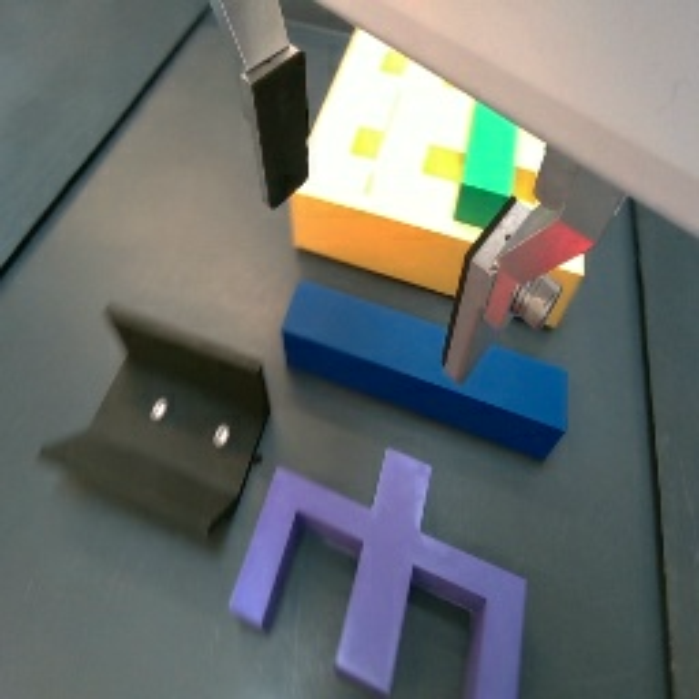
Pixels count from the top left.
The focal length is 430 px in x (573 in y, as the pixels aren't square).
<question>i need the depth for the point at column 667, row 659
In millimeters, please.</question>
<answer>Around 253 mm.</answer>
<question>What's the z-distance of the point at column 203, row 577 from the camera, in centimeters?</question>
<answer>I'd say 26.9 cm.</answer>
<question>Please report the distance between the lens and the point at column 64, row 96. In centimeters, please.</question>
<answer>Its depth is about 42.8 cm.</answer>
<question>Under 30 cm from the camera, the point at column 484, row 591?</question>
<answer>Yep.</answer>
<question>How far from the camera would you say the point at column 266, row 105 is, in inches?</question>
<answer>It's about 5.8 in away.</answer>
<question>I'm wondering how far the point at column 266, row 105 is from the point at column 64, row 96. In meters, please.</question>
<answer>Estimated: 0.401 m.</answer>
